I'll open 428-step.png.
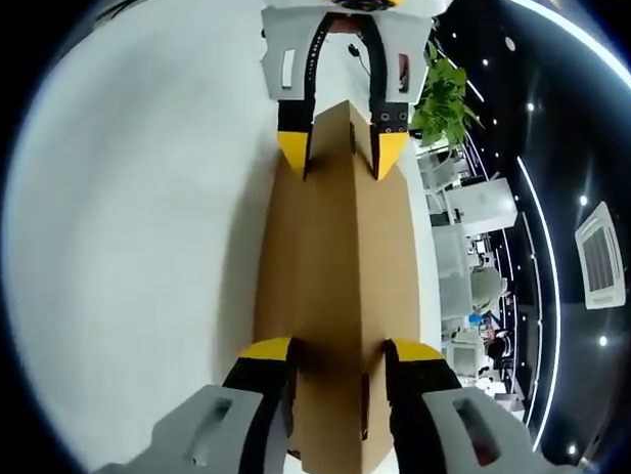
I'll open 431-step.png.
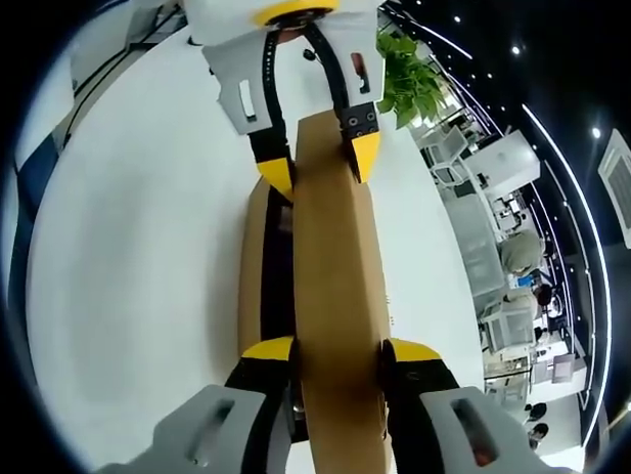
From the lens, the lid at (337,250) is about twelve centimetres away.
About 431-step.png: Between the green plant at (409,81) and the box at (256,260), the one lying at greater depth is the green plant.
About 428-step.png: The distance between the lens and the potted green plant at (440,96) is forty-four centimetres.
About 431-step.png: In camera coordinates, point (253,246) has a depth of twenty-three centimetres.
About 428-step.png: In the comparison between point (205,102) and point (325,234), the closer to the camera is point (325,234).
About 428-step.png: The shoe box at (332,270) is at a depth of twelve centimetres.
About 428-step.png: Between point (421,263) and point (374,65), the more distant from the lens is point (421,263).
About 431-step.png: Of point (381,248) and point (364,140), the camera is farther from point (381,248).
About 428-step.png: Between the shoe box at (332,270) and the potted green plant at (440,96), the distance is sixty-two centimetres.
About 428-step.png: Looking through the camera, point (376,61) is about ten centimetres away.
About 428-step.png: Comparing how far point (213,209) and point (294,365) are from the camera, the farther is point (213,209).
